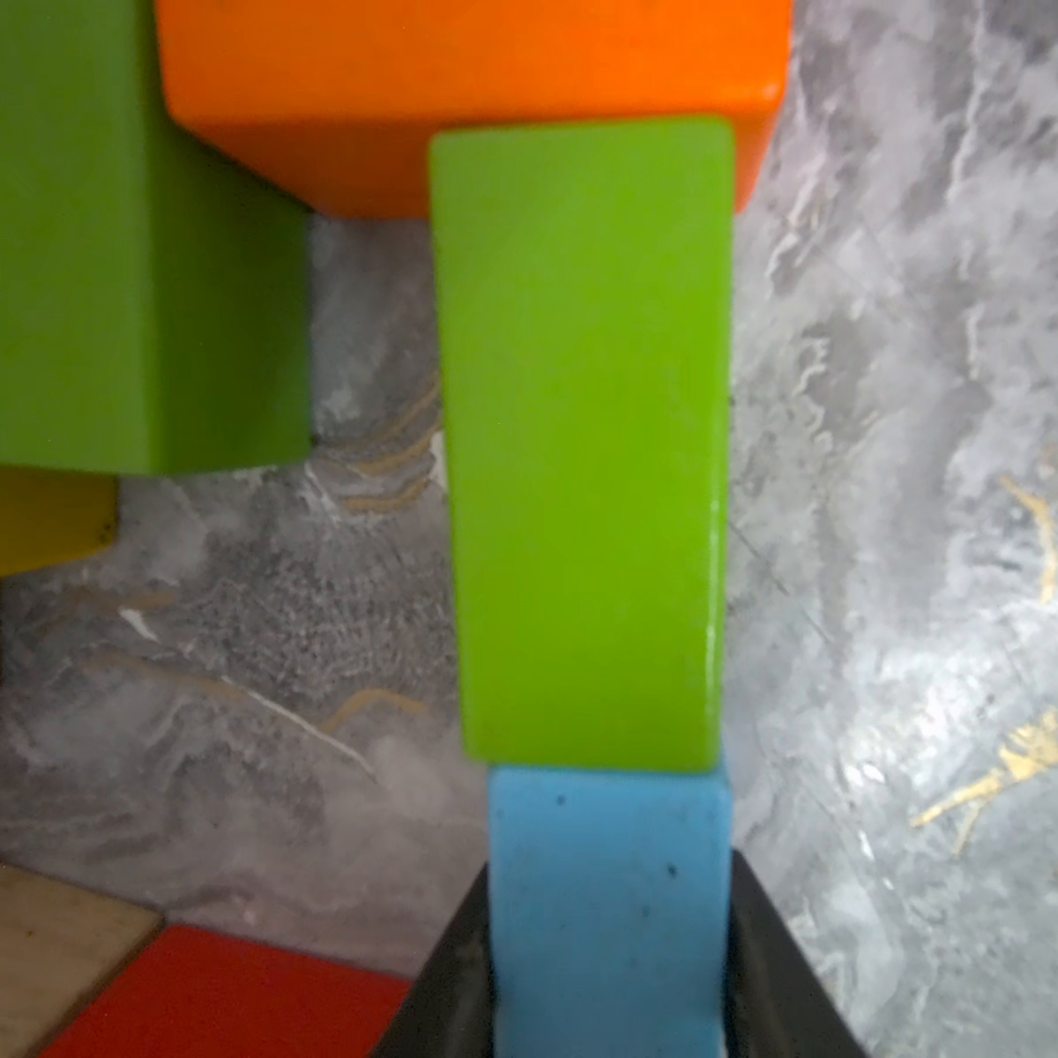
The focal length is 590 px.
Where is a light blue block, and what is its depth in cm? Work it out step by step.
Pixel: (607, 846)
Opposite edges: (490, 911), (727, 911)
Span in the image = 727 - 490 = 237 px
Actual span ~ 2.8 cm
Distance from the camera = focal length * actual span / span in the image = 590 * 2.8 / 237 = 7.0 cm
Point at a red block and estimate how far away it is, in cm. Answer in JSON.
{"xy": [208, 997], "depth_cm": 9.9}
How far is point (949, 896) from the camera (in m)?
0.09
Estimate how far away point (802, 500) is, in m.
0.08
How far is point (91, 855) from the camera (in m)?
0.11
